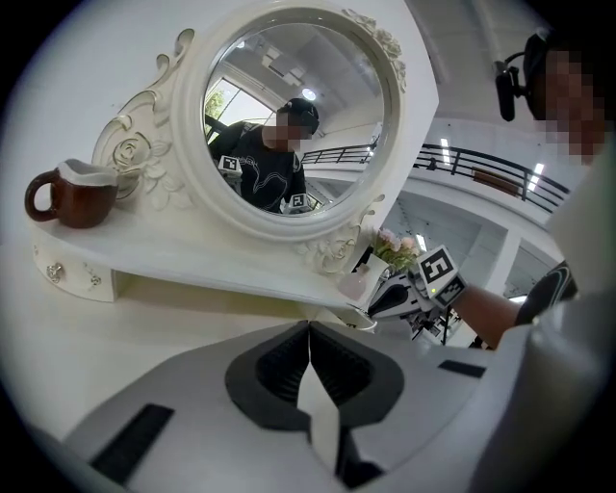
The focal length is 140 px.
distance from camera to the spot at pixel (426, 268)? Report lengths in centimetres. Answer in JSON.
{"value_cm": 22}
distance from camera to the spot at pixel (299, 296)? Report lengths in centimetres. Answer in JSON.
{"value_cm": 26}
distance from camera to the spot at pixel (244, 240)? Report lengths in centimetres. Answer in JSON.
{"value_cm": 28}
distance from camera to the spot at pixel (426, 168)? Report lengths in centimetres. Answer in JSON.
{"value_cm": 216}
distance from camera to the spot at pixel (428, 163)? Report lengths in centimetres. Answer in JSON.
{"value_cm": 214}
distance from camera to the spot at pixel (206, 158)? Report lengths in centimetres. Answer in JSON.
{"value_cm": 18}
